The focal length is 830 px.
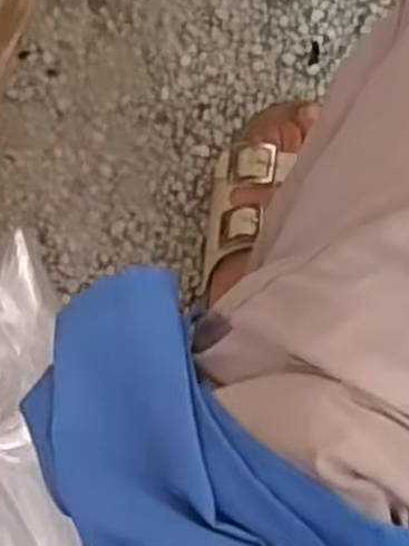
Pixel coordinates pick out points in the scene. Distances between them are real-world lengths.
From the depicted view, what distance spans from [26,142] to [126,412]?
1.423 feet

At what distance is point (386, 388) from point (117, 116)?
1.590 feet

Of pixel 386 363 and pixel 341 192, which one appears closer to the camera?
pixel 386 363

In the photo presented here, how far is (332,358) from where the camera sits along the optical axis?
0.32 m

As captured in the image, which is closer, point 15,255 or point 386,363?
point 386,363

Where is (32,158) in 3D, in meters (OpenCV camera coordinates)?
(-0.157, -0.104, 0.745)

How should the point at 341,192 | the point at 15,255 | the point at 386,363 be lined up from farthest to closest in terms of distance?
the point at 15,255 → the point at 341,192 → the point at 386,363

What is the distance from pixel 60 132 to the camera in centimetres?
74.2

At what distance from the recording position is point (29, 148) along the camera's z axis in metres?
0.74

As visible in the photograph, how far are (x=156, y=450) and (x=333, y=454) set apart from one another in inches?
3.18

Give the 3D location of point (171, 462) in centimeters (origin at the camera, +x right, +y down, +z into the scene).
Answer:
(-1.4, 7.8, 35.5)

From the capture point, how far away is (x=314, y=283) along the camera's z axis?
331 mm

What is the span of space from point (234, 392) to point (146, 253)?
0.41 meters

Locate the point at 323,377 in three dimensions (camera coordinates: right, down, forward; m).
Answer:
(0.046, 0.039, 0.327)

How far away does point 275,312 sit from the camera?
0.34 meters

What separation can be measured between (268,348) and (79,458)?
9.9 cm

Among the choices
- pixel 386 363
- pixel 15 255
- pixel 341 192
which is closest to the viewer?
pixel 386 363

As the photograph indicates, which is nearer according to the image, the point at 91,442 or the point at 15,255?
the point at 91,442

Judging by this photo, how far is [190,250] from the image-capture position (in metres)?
0.74

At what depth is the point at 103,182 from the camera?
2.447 ft

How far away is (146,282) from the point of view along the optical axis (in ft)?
1.29

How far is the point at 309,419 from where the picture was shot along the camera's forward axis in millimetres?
325

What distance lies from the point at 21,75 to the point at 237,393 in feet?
1.60
